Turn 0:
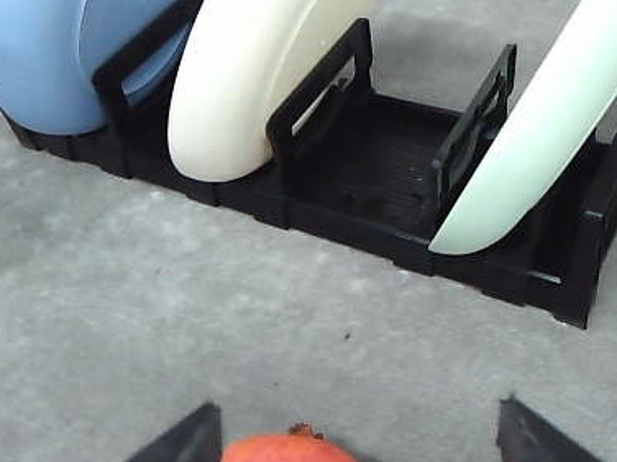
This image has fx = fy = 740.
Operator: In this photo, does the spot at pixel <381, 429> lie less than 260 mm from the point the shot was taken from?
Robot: No.
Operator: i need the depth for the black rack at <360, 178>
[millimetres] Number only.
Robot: 442
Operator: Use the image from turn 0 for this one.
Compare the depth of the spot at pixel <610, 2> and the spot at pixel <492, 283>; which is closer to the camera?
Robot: spot at pixel <610, 2>
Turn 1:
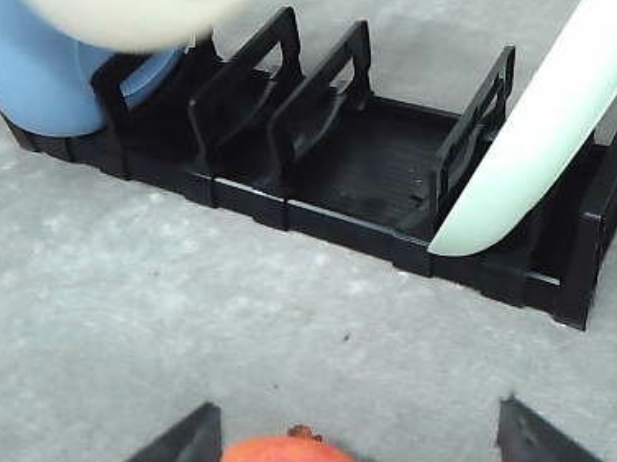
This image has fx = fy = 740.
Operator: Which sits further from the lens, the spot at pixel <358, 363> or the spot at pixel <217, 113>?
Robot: spot at pixel <217, 113>
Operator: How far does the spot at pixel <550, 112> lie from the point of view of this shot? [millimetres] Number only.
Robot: 250
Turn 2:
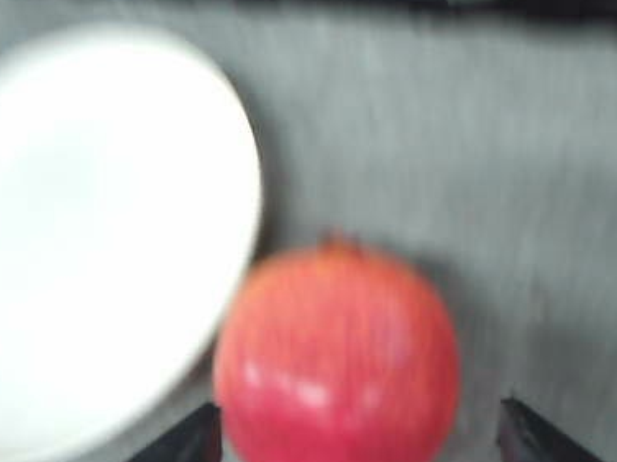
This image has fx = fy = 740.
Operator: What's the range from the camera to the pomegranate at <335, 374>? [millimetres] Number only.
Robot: 200
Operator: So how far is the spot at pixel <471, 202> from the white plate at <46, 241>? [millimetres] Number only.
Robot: 196
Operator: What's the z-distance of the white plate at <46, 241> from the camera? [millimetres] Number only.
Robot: 351
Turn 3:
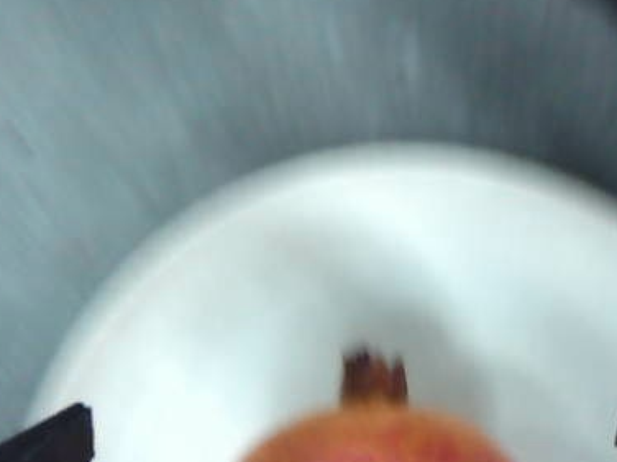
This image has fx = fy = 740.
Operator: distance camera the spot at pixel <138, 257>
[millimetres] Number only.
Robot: 220
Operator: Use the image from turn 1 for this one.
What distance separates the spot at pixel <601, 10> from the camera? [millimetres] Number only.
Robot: 239
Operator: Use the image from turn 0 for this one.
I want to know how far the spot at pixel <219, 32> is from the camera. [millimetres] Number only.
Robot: 316
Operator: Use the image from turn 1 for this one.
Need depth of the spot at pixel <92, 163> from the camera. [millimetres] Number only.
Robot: 497
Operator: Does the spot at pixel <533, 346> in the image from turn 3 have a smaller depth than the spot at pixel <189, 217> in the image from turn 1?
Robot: Yes.
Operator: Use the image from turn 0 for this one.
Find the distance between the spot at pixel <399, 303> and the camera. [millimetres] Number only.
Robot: 382
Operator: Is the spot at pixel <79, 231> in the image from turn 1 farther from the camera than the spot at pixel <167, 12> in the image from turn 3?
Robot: Yes.
